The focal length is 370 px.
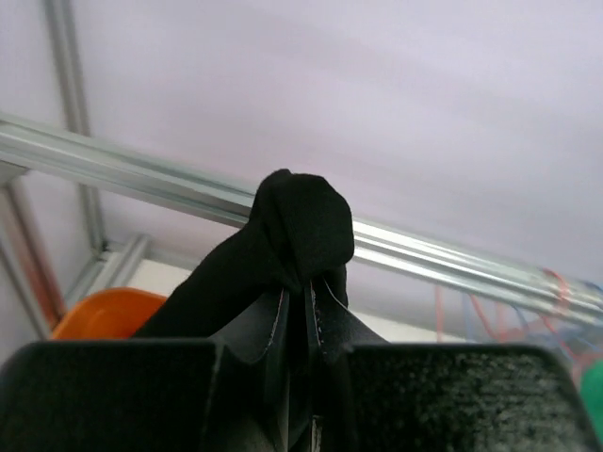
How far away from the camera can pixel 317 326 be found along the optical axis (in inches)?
3.39

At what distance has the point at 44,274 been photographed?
1.534 ft

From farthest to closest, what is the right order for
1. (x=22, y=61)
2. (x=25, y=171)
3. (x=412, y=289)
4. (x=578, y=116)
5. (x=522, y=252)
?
(x=412, y=289) → (x=522, y=252) → (x=578, y=116) → (x=22, y=61) → (x=25, y=171)

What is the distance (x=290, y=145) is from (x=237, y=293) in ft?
1.740

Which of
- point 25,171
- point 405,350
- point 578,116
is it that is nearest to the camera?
point 405,350

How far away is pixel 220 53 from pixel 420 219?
0.459 metres

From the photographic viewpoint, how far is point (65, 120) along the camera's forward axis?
24.05 inches

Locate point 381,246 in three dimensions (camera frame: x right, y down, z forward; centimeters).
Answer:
(7.0, 1.3, 33.6)

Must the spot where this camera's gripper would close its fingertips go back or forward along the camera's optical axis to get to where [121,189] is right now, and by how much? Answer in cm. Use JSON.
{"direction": "forward", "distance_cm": 18.0}

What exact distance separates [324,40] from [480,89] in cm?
23.7

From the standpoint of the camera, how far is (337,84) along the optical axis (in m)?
0.550

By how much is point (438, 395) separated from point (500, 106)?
24.51 inches

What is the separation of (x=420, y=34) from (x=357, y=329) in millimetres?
520

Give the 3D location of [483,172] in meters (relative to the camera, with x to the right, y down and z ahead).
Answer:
(0.310, -0.102, 0.632)

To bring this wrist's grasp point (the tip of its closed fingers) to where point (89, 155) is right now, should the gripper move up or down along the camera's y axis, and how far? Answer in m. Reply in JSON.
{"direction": "up", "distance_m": 0.085}

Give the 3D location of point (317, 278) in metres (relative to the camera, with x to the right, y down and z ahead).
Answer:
(0.005, 0.016, 0.127)

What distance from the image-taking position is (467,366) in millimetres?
32

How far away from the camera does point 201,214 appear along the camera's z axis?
1.080ft

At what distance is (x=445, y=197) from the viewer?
2.221 ft

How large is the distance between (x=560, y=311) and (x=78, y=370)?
0.411 metres

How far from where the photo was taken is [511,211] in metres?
0.685

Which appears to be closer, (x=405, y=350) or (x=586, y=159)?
(x=405, y=350)

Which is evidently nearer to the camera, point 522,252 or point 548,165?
point 548,165

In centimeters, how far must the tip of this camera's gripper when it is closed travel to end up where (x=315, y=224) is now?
2.7

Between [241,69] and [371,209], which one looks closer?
[241,69]

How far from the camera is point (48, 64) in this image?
0.533m

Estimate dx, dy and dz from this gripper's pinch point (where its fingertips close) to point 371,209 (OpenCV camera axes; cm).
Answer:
(13.3, -6.0, 56.4)
